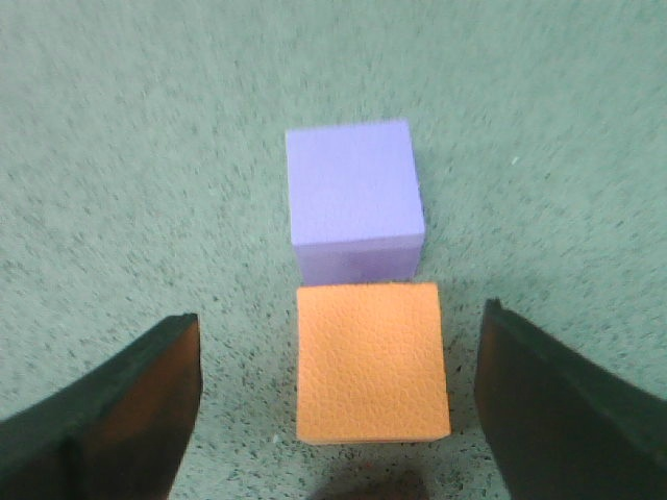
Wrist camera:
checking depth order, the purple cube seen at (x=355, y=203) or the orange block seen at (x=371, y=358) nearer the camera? orange block
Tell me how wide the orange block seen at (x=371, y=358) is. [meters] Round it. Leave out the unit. 0.06
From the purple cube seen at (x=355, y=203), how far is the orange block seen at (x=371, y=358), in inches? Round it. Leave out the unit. 3
